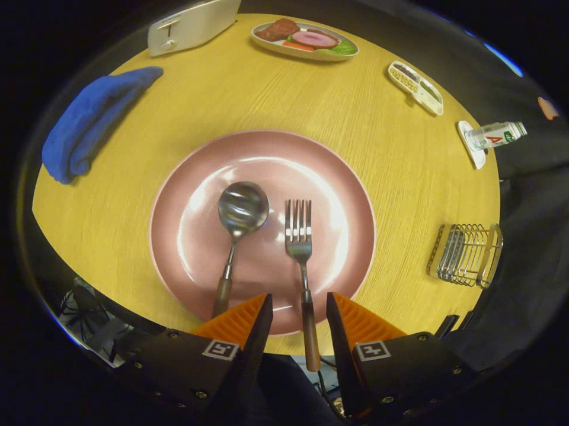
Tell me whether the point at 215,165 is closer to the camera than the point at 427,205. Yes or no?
Yes
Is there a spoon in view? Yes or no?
Yes
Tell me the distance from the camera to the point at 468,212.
Close to 25 centimetres.
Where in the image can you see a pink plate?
200,177
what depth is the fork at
The camera is 16 centimetres from the fork.
